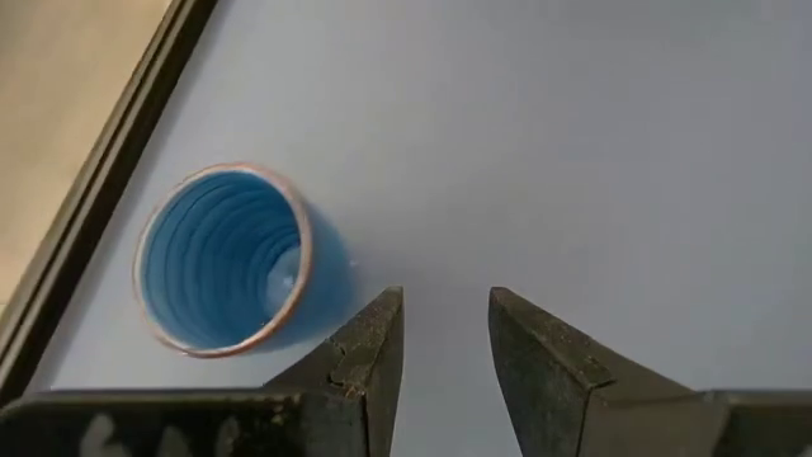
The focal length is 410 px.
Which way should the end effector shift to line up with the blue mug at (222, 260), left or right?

left

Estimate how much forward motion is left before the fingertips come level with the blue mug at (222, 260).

around 0.115 meters

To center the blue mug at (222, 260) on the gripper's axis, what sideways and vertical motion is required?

0.116 meters left and 0.039 meters down

